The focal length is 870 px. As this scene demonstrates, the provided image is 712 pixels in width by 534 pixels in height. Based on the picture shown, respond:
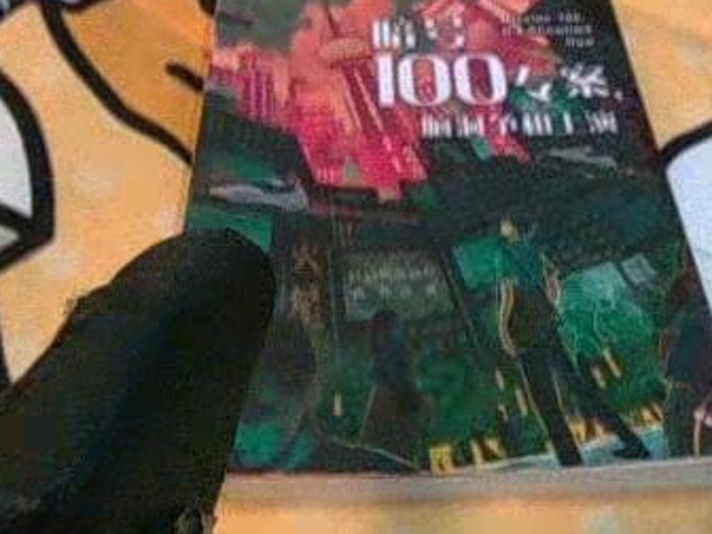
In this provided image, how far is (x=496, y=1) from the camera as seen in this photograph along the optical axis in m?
0.297

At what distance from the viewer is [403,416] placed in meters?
0.207

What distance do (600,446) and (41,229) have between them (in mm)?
152

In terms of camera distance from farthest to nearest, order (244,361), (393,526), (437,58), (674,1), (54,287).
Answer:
1. (674,1)
2. (437,58)
3. (54,287)
4. (393,526)
5. (244,361)

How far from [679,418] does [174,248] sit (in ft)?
0.492

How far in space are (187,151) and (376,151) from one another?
0.055m

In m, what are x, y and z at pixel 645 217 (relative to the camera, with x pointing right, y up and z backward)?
(0.083, 0.014, -0.242)

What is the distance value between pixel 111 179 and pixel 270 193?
4.3 centimetres

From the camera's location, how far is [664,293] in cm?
22.6

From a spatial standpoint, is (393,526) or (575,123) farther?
(575,123)

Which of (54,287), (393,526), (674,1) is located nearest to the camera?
(393,526)

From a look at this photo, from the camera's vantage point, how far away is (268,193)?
0.248 m

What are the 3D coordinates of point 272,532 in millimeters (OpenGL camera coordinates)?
(-18, -59, -199)

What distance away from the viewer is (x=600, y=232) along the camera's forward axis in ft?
0.783

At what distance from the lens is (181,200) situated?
0.814 ft

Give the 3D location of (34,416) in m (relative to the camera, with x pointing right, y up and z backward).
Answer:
(-0.024, -0.011, -0.069)

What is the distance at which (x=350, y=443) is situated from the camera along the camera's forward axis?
203 millimetres

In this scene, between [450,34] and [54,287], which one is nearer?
[54,287]

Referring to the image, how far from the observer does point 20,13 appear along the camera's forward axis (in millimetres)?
283

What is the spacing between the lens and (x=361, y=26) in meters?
0.292

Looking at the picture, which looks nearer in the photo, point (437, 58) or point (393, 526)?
point (393, 526)

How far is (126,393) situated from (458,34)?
0.788 ft

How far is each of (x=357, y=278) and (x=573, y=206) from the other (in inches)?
2.61
